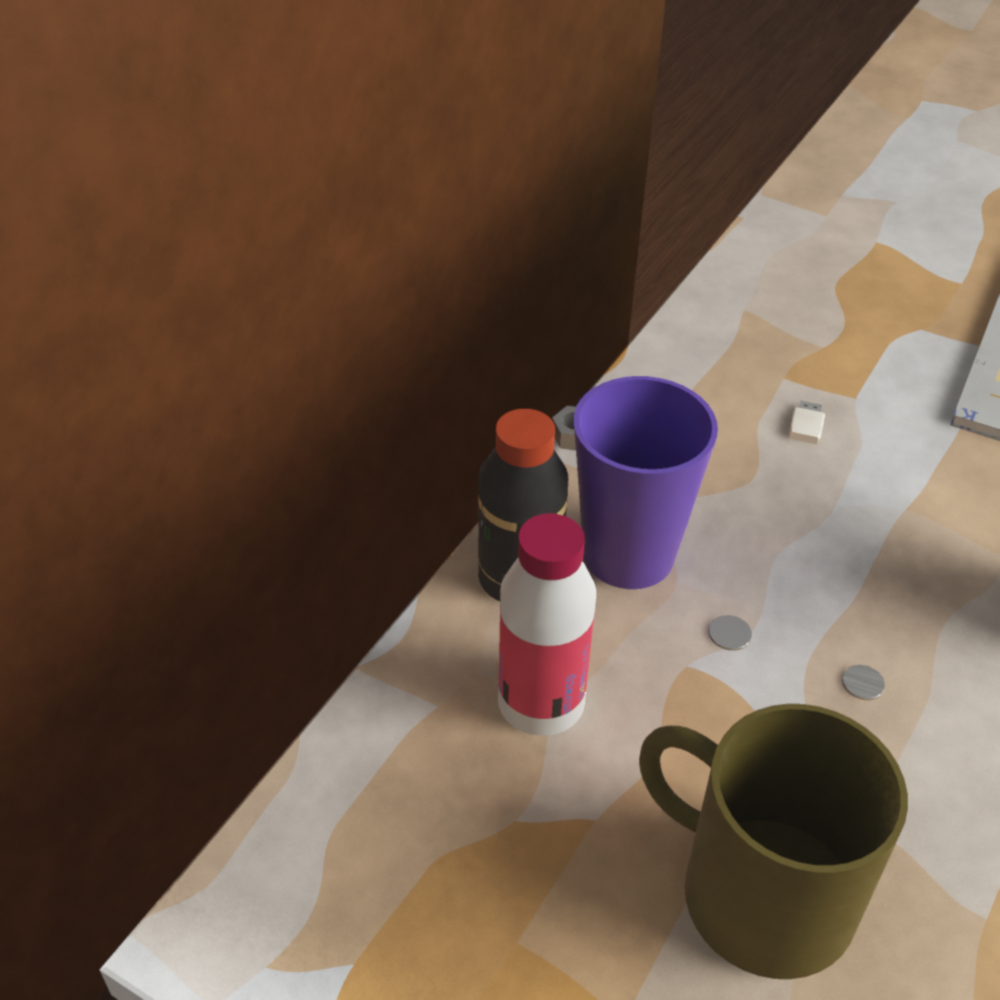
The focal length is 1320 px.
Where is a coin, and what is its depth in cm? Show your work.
Pixel: (730, 632)
Edge pixels: (709, 633), (751, 633)
Span in the image = 751 − 709 = 42 px
True span ≈ 2.3 cm
Distance from the camera = focal length × true span / span in the image = 1320 × 2.3 / 42 = 72.3 cm
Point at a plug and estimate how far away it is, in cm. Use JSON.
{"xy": [807, 422], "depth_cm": 83.6}
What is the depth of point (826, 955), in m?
0.58
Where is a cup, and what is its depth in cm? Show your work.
Pixel: (636, 500)
Edge pixels: (646, 376), (646, 587)
Span in the image = 587 − 376 = 211 px
True span ≈ 11.9 cm
Distance from the camera = focal length × true span / span in the image = 1320 × 11.9 / 211 = 74.4 cm
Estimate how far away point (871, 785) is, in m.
0.58
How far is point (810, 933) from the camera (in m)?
0.56
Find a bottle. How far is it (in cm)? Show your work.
Pixel: (546, 628)
Edge pixels: (500, 621), (592, 627)
Span in the image = √((592 − 500)² + (627 − 621)²) = 92 px
True span ≈ 4.4 cm
Distance from the camera = focal length × true span / span in the image = 1320 × 4.4 / 92 = 63.1 cm
